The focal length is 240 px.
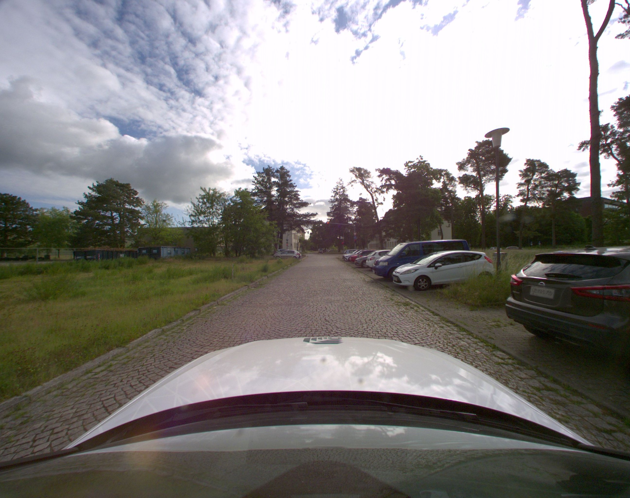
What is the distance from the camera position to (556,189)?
49173 mm

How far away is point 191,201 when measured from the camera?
33.8m

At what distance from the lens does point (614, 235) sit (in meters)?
72.3

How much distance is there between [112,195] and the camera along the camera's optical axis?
54.1 m

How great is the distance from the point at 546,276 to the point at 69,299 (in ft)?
39.5

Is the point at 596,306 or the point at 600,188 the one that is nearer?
the point at 596,306

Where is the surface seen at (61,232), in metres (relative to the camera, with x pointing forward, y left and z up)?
(56.11, 61.37, 3.61)

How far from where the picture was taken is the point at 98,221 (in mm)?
50666

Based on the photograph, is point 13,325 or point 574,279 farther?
point 13,325

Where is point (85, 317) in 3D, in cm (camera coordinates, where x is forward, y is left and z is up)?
(531, 526, -156)

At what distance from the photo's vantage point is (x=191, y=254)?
102ft

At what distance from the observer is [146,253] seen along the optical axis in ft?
85.7

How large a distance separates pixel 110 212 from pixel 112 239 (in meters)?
10.4

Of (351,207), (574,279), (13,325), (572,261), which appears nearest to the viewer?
(574,279)

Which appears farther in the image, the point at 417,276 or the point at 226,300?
the point at 417,276

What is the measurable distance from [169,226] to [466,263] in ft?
224

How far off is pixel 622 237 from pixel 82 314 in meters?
115

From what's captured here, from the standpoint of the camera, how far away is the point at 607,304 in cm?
280

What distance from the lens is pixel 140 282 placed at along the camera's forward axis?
34.8 ft

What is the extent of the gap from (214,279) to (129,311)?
4.44 metres

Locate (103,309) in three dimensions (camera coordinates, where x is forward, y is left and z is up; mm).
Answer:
(6129, 5609, -1589)

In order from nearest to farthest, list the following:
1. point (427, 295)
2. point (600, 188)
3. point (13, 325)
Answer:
point (13, 325), point (427, 295), point (600, 188)

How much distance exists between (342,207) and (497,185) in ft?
228
